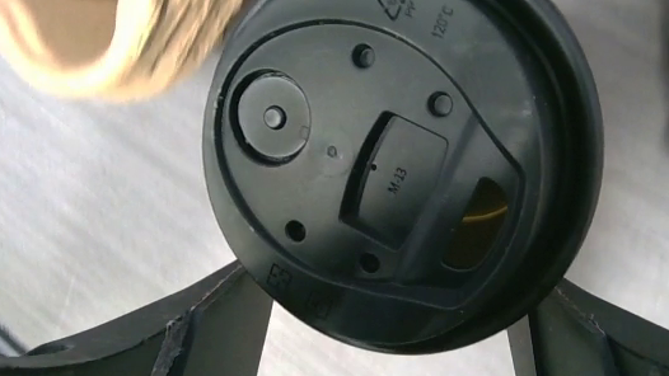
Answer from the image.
Prompt: How broad is the black lid?
(A) 0.079m (B) 0.040m
Response: A

